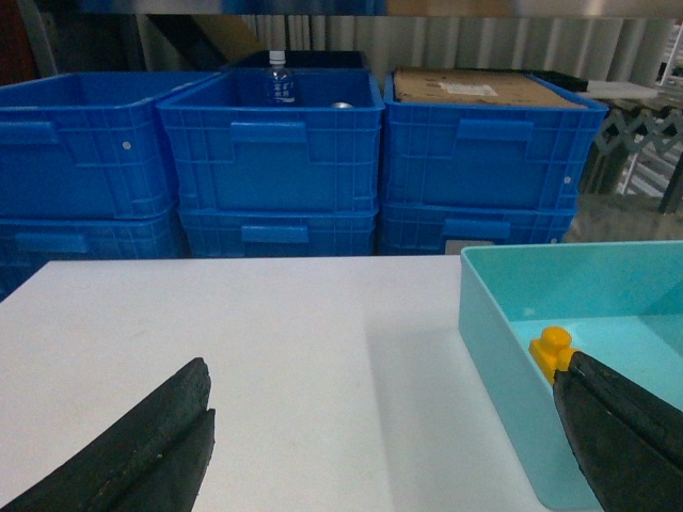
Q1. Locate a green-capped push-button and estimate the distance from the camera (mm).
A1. Not in the image.

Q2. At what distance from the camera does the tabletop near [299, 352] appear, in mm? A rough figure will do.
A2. Roughly 472mm.

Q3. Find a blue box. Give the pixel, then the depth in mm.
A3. [503, 352], 365mm

